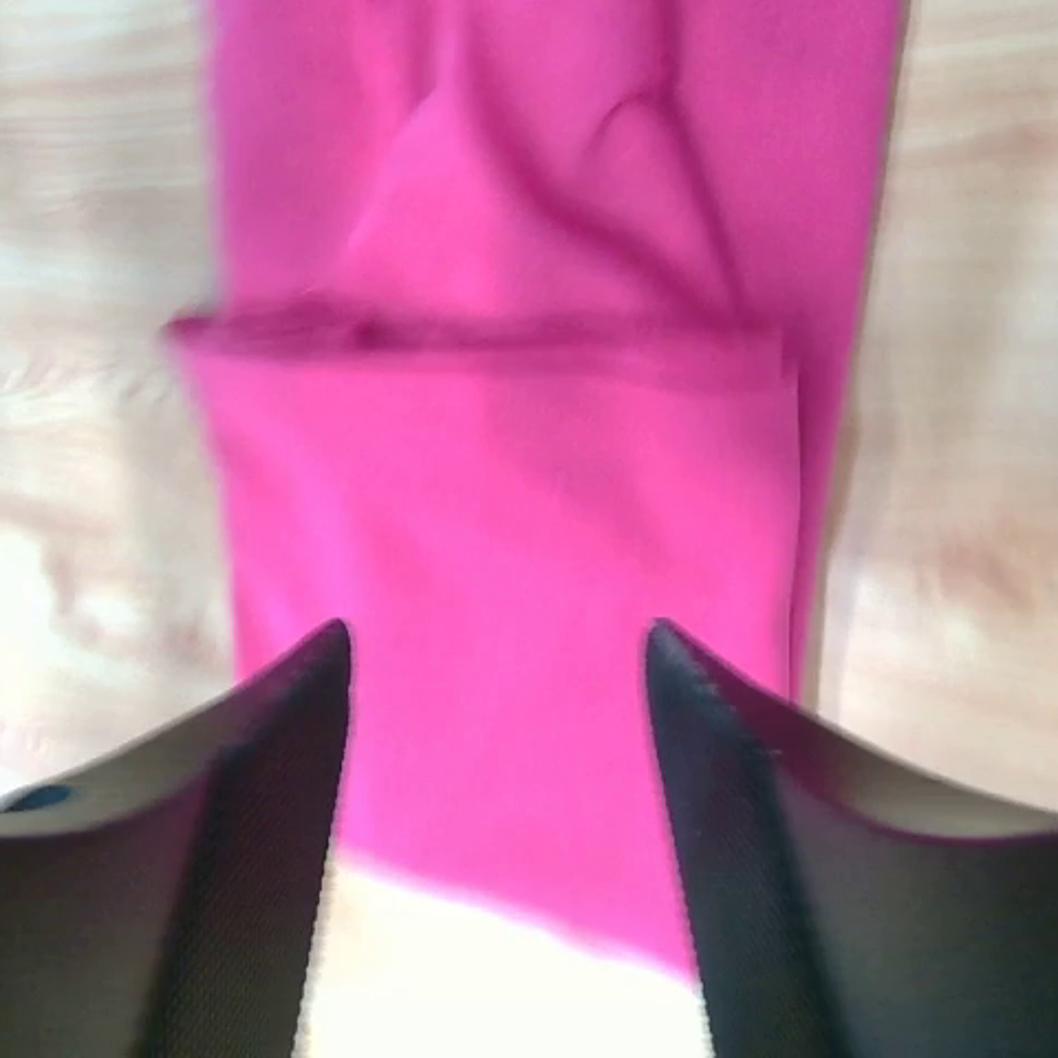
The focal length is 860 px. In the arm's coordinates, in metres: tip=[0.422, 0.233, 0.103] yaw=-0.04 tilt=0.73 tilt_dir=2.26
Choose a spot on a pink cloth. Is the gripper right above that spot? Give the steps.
Pink cloth: at (519, 364)
Going straight down, the gripper lands at: (656, 522)
Gap right in the picture ≈ -0.034 m
Gap up in the picture ≈ 0.037 m
Picture right, in the arm's axes = (cos(yaw), sin(yaw)) = (cos(-0.04), sin(-0.04)) = (0.999, -0.040)
Picture up, in the arm's axes = (-sin(yaw), cos(yaw)) = (0.040, 0.999)
Move = gap right × picture right + gap up × picture up = -0.034 × (0.999, -0.040) + 0.037 × (0.040, 0.999) = (-0.032, 0.038) m
Goal = tip + move = (0.422, 0.233) + (-0.032, 0.038) = (0.390, 0.271) m
Length of the move = √((-0.032)² + 0.038²) = 0.050 m
Lined up (within 0.02 m)? 0.050 ≥ 0.02, so no
